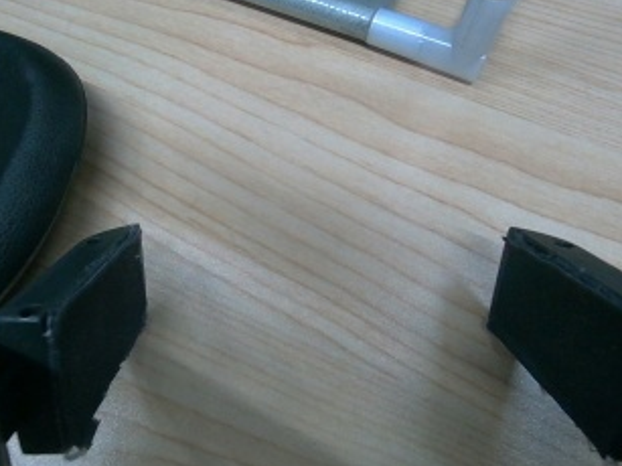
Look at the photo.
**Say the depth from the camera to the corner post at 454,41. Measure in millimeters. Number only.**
131

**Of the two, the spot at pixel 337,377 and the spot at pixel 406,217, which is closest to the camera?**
spot at pixel 337,377

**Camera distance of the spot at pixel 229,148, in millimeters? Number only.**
124

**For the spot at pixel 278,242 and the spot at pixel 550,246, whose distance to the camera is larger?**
spot at pixel 278,242

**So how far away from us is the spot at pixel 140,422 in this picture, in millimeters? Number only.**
90

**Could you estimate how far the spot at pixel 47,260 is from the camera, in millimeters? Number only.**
99

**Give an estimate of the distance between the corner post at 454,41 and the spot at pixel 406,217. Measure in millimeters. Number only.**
56

